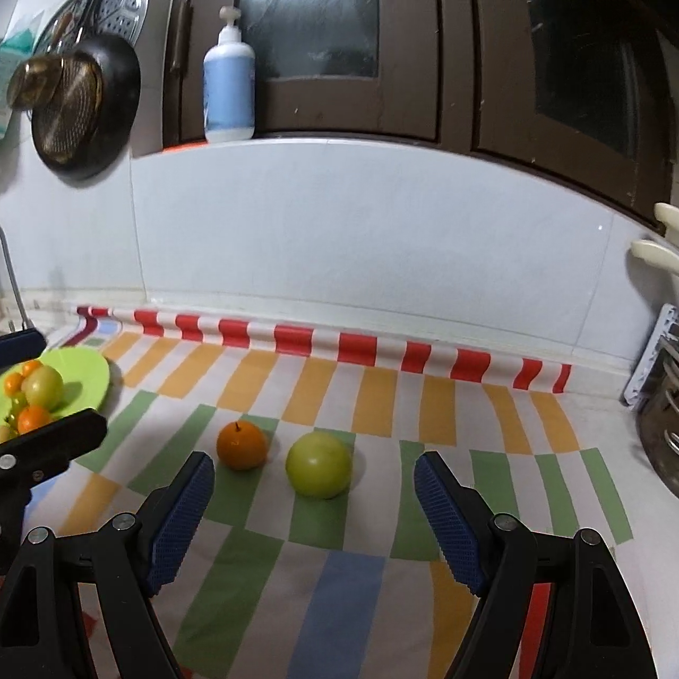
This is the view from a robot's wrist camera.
Ranking the green plate at (86, 372) and the green apple at (319, 465) by distance from the camera, which comes out farther? -> the green plate
I'd like to know the width of the green apple at (319, 465). -> about 49 mm
Please report the distance between the lens and the striped cloth at (341, 584). -> about 175 mm
How far is the striped cloth at (341, 584) from the green plate at (86, 372)? -> about 356 mm
